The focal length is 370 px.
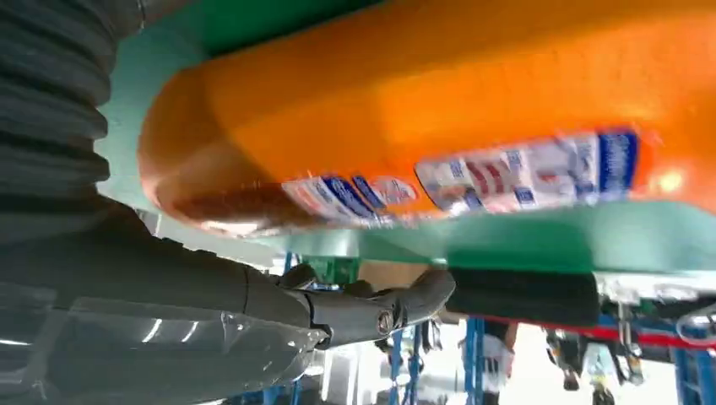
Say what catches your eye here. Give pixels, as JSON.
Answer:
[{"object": "bottle", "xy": [440, 110]}]

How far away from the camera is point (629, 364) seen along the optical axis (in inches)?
123.09

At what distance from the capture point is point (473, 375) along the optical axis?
2.439m

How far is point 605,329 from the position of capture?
194.1 cm
